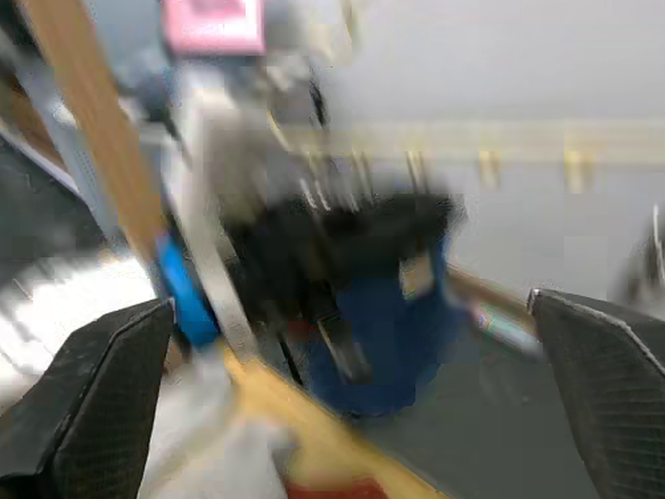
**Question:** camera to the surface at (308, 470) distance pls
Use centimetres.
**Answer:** 40.4

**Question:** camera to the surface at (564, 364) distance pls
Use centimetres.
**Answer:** 9.7

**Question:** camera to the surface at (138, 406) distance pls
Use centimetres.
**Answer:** 8.3

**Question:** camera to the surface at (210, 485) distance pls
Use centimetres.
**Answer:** 39.2

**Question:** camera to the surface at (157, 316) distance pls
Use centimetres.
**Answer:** 9.5

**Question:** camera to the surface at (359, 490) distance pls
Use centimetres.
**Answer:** 37.7

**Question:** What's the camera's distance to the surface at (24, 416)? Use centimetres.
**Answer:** 6.2

